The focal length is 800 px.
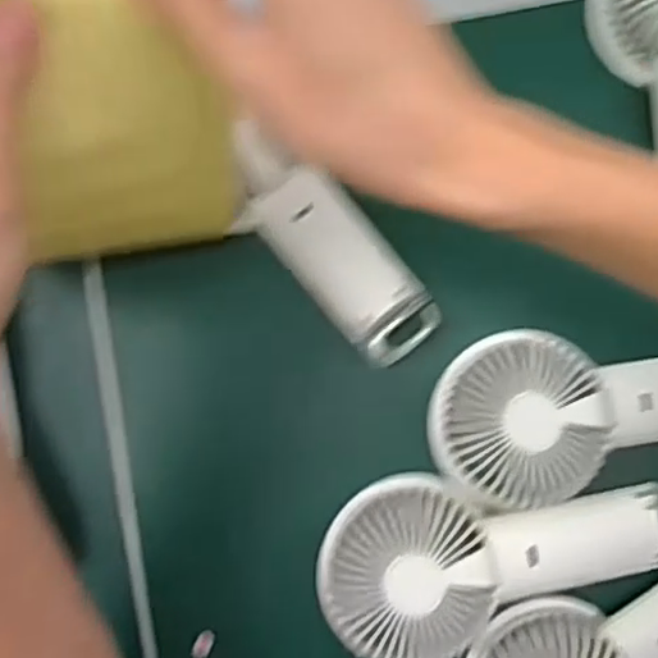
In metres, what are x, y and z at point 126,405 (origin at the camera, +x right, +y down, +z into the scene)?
(-0.104, 0.040, 0.440)

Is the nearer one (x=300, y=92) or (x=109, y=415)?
(x=300, y=92)

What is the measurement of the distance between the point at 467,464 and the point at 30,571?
0.194 m

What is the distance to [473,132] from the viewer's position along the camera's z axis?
0.248 metres

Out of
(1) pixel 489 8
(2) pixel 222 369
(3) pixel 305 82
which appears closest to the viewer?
(3) pixel 305 82

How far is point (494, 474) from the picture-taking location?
381 mm

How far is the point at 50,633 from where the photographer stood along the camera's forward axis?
318mm

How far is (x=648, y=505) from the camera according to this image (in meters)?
0.375

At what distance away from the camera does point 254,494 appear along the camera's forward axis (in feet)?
1.515

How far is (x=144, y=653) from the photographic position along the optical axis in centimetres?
42.2

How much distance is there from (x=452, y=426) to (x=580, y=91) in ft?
0.665

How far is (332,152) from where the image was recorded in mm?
254

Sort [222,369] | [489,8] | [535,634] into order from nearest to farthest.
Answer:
[535,634], [489,8], [222,369]

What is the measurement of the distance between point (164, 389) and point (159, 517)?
68 millimetres

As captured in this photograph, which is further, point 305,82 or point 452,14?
point 452,14

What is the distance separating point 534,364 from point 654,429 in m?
0.068

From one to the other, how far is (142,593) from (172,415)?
0.092m

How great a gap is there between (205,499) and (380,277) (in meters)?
0.159

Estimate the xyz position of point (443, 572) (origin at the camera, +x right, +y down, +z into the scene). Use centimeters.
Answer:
(5.4, 11.3, 36.9)

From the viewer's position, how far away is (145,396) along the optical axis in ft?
1.471

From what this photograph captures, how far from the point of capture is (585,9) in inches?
16.61

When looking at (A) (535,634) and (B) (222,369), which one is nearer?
(A) (535,634)

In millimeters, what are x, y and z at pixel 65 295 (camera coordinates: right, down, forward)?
(-137, -18, 448)
